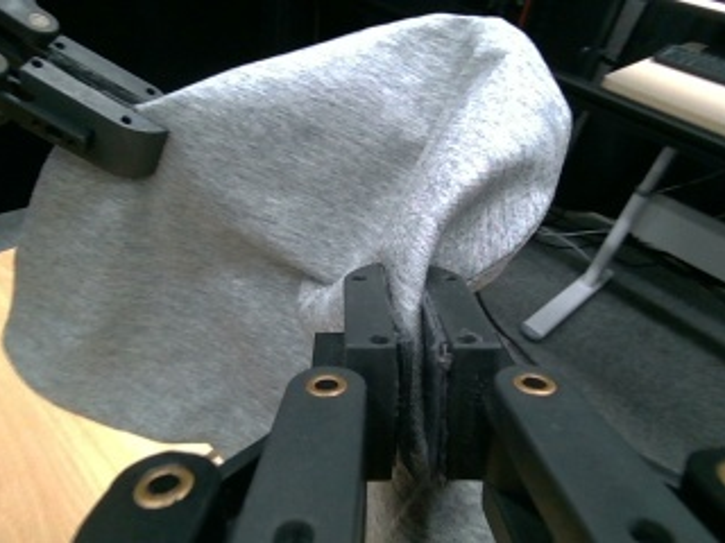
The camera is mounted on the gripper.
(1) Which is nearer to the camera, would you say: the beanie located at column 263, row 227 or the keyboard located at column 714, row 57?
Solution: the beanie
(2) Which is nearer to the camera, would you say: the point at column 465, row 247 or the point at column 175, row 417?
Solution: the point at column 465, row 247
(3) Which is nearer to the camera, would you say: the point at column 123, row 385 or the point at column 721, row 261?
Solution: the point at column 123, row 385
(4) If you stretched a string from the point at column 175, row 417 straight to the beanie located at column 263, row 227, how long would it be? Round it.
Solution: 4 inches
